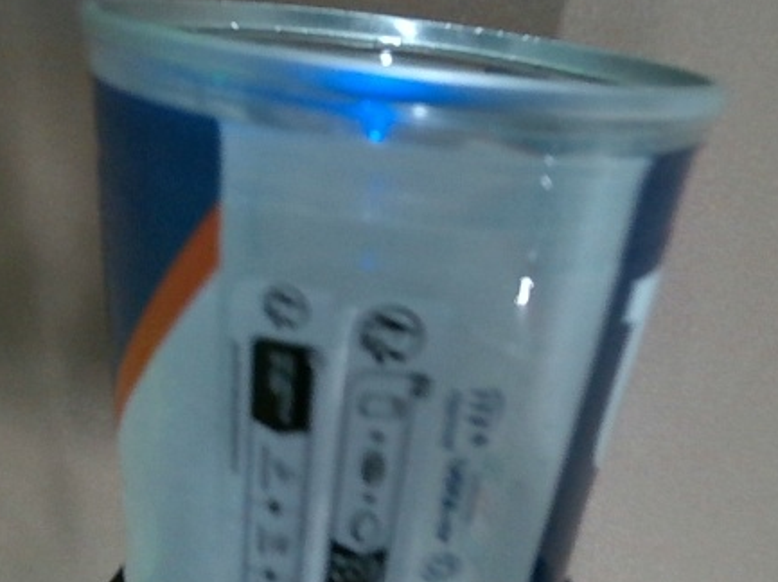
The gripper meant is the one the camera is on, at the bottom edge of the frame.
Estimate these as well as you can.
What's the lateral misalignment of the can at (387, 230) relative to the jaws?
Right: 1.0 cm
how much up/down does the arm need to go, in the end effector's frame, to face the can at (387, 230) straight on
Up: 7.9 cm
